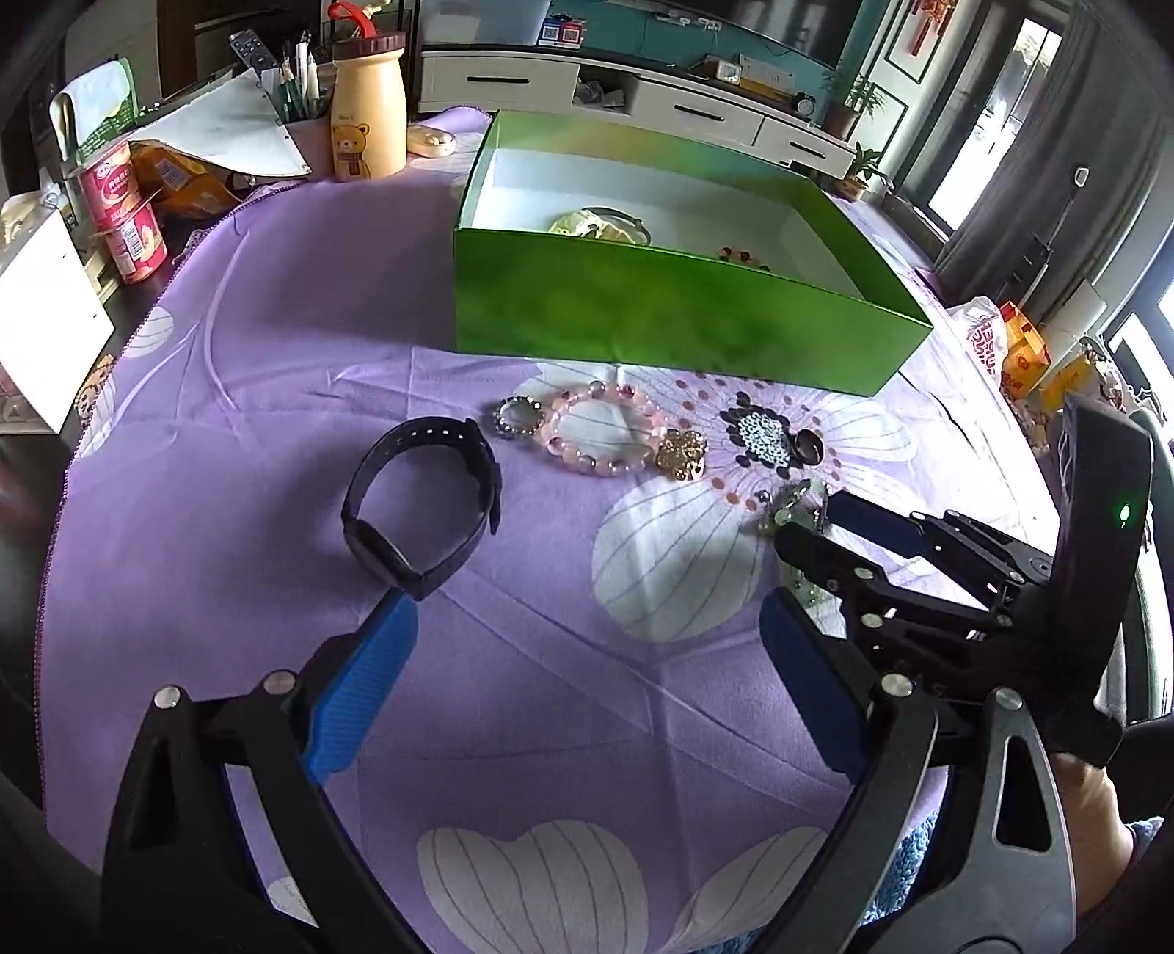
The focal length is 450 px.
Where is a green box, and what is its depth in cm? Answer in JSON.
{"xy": [661, 316], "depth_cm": 20.4}
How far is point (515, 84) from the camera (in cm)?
124.3
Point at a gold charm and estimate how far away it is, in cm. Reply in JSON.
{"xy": [679, 452], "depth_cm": 19.9}
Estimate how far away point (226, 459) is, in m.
0.16
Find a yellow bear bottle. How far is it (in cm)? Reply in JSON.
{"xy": [367, 118], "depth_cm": 25.6}
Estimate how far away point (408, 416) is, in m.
0.19
